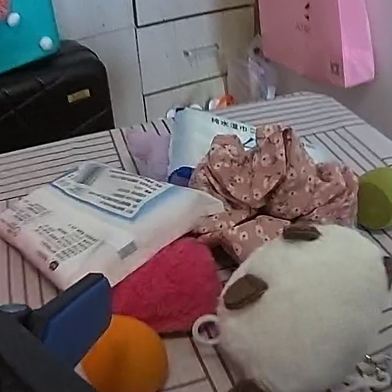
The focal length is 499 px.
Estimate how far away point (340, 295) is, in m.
0.197
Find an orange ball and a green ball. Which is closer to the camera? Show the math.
Orange ball: at (127, 357), depth ≈ 20.5 cm
Green ball: at (383, 197), depth ≈ 30.8 cm
Depths: 20.5 < 30.8
Closer: orange ball
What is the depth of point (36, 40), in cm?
88.4
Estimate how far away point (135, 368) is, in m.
0.205
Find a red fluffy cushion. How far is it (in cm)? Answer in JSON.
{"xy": [174, 287], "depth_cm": 23.7}
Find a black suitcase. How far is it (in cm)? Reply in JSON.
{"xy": [27, 101], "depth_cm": 87.8}
